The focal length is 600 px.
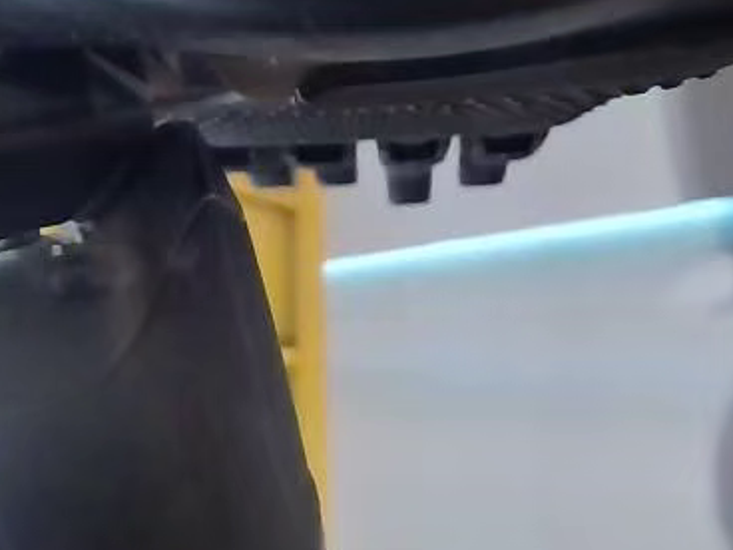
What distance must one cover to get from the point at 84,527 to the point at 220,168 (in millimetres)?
42

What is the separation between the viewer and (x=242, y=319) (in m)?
0.073

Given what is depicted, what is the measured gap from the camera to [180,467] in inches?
2.54

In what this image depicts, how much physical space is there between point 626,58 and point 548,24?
0.046 feet

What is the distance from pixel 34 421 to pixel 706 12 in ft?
0.254

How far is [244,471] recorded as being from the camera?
0.072 m

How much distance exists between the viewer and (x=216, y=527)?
0.227 feet

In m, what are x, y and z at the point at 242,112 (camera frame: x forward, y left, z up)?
(0.076, 0.016, 0.021)

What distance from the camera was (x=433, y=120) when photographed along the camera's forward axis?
0.265 feet

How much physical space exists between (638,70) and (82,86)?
2.38 inches

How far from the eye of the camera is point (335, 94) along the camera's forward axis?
0.071 meters

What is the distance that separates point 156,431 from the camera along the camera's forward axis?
6.2 cm

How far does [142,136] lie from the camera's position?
64 mm

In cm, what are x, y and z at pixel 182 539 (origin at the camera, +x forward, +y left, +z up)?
(6.7, 2.0, -2.9)

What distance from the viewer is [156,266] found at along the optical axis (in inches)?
2.38

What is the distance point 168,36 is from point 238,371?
0.039 meters

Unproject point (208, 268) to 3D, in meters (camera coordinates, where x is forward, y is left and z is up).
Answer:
(0.068, 0.018, 0.001)
